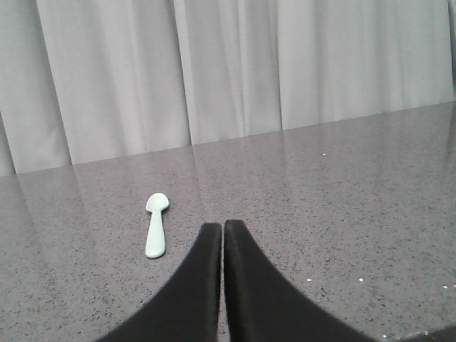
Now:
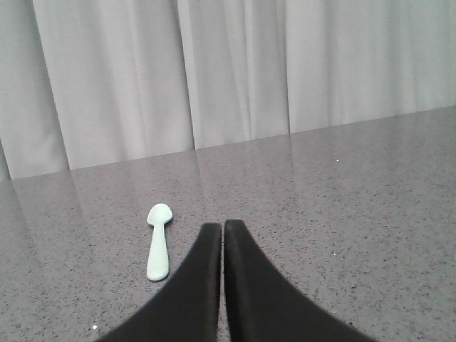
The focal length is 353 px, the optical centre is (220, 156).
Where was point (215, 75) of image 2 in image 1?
[210, 75]
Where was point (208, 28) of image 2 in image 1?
[203, 29]
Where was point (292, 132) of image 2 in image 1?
[284, 128]
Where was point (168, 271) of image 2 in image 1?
[164, 250]
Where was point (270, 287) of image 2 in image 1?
on the gripper
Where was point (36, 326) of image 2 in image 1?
[47, 296]
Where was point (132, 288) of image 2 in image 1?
[132, 264]
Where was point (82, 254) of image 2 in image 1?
[86, 237]
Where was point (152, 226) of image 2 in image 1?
[150, 212]
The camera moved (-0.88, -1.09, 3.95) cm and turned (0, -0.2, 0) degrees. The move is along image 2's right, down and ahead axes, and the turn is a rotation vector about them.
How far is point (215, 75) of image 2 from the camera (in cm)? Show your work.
Same point in image 1: (210, 75)
Lens distortion: small
Without the rotation = (210, 75) rotated by (0, 0.2, 0) degrees = (211, 75)
Disparity in x = 211 - 215 = -4 px, too small to triangulate
Depth by eye ≈ 77.7 cm
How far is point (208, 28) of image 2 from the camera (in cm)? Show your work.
Same point in image 1: (203, 29)
Lens distortion: small
Without the rotation = (203, 29) rotated by (0, 0.2, 0) degrees = (204, 29)
Disparity in x = 204 - 208 = -4 px, too small to triangulate
Depth by eye ≈ 74.6 cm
